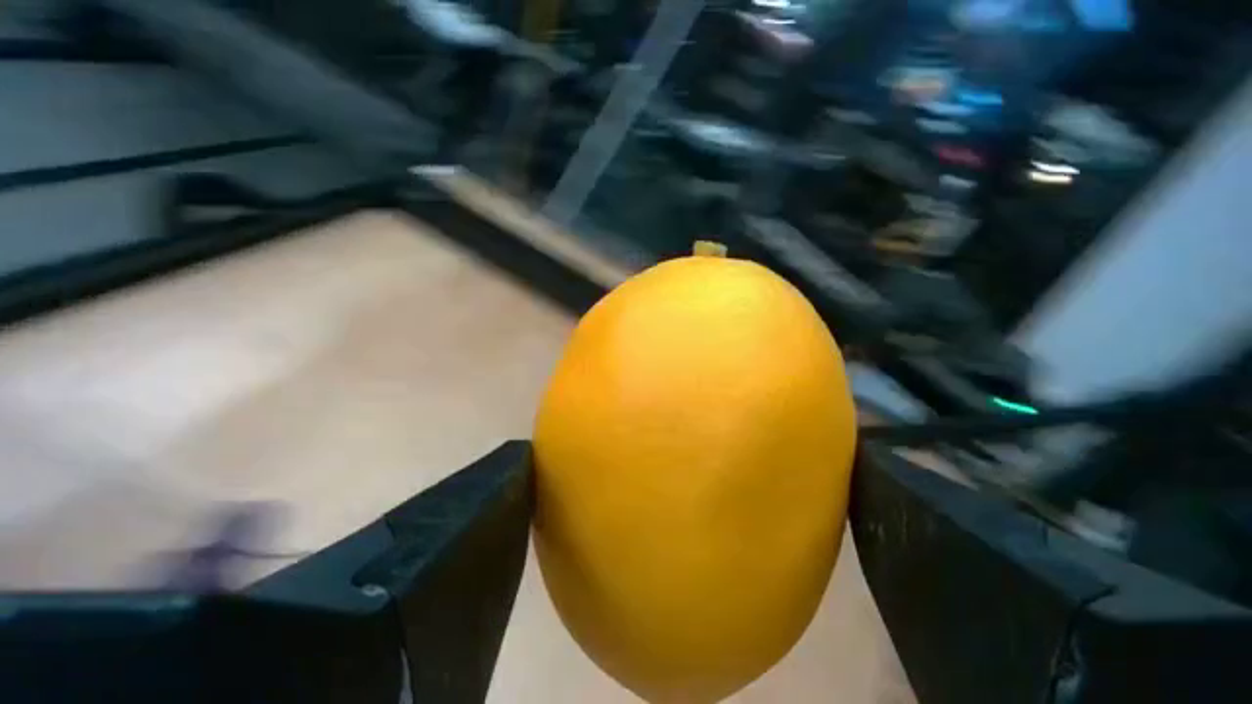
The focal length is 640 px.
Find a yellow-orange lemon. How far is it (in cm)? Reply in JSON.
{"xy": [697, 421], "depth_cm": 8.8}
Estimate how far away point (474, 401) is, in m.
0.437
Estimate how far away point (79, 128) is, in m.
1.979
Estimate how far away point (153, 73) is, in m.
2.476
